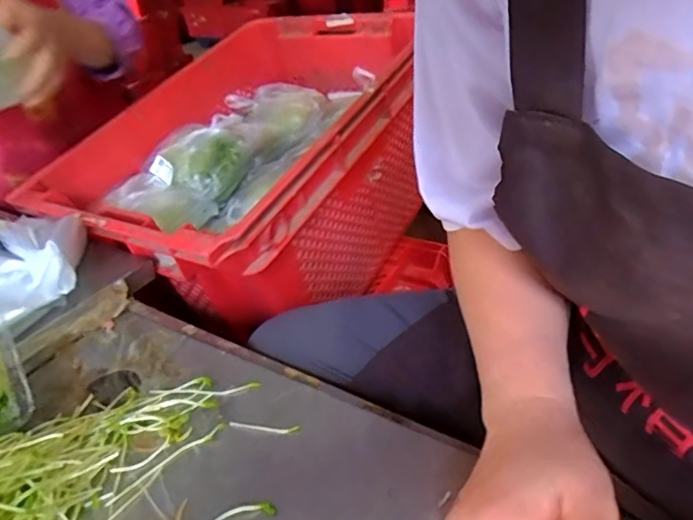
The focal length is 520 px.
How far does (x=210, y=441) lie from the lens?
0.41m

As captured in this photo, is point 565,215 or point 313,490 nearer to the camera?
point 565,215

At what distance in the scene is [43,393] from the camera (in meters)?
0.47

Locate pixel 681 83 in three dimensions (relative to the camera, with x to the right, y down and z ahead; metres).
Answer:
(0.107, -0.056, 0.169)

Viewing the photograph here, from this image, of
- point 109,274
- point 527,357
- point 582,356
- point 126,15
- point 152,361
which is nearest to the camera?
point 527,357

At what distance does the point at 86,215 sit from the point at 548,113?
60.8 cm

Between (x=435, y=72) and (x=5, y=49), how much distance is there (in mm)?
525

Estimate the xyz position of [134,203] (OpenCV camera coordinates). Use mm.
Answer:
(-305, -82, 749)

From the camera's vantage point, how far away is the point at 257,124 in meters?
0.97

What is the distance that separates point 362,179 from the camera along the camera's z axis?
78.2 cm

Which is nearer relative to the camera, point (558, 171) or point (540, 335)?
point (558, 171)

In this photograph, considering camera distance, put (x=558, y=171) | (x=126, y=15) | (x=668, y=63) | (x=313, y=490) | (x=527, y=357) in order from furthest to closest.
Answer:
(x=126, y=15), (x=313, y=490), (x=527, y=357), (x=558, y=171), (x=668, y=63)

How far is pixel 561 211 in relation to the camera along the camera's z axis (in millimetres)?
229

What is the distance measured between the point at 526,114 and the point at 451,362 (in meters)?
0.28

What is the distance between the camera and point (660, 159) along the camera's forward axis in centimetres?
18.3

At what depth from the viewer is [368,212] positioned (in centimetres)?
84.0

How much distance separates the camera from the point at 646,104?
0.18 meters

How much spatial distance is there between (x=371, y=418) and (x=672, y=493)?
7.92 inches

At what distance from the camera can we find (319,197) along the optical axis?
2.210ft

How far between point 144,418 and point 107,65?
2.152ft

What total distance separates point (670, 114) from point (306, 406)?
33.8 cm

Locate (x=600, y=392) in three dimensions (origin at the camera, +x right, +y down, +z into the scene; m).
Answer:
(0.152, 0.079, 0.316)

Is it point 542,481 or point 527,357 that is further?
point 527,357
